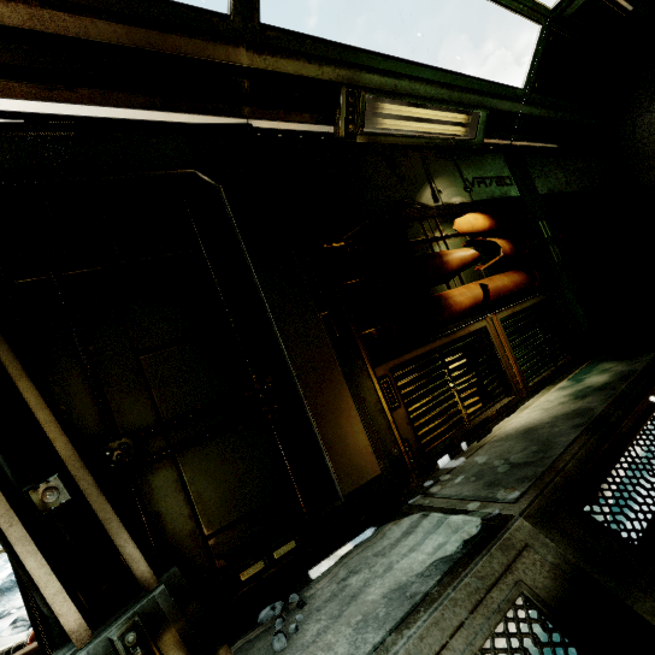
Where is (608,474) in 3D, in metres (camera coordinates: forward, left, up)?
(1.98, -1.53, -0.80)

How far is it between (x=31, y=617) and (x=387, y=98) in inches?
153

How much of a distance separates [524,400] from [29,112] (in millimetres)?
4020

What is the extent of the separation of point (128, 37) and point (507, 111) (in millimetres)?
3994

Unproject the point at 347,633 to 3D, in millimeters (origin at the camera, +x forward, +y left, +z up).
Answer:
(1437, -79, -1177)

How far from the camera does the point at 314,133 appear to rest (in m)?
3.08

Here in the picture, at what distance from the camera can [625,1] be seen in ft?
14.3

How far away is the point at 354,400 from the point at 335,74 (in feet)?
7.97

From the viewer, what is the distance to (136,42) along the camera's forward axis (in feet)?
7.22

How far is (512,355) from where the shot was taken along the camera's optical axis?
357 centimetres

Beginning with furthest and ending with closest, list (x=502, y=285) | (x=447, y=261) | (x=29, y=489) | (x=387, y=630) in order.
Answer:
(x=502, y=285)
(x=447, y=261)
(x=29, y=489)
(x=387, y=630)

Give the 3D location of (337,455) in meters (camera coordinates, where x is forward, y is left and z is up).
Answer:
(2.28, -0.07, -0.77)

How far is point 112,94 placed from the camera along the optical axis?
2237 millimetres

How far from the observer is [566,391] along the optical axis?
330cm

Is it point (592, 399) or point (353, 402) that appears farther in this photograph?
point (592, 399)

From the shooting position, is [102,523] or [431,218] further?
[431,218]

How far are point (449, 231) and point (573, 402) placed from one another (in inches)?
80.4

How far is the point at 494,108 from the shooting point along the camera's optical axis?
14.0 ft

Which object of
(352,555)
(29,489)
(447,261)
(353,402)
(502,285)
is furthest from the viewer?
(502,285)

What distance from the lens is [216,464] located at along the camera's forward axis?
202 cm

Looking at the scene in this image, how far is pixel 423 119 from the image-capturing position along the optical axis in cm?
371

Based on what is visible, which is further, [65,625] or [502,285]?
[502,285]

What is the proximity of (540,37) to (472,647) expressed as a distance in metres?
5.51
